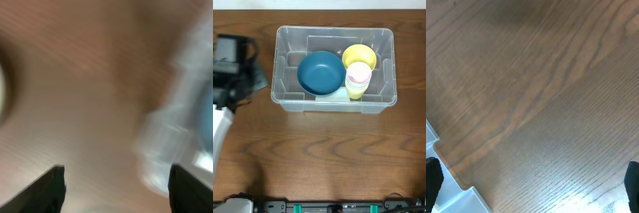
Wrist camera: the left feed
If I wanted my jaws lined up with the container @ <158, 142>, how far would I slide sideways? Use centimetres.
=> Right 8.4 centimetres.
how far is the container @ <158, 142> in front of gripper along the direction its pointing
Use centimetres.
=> 21.0 centimetres.
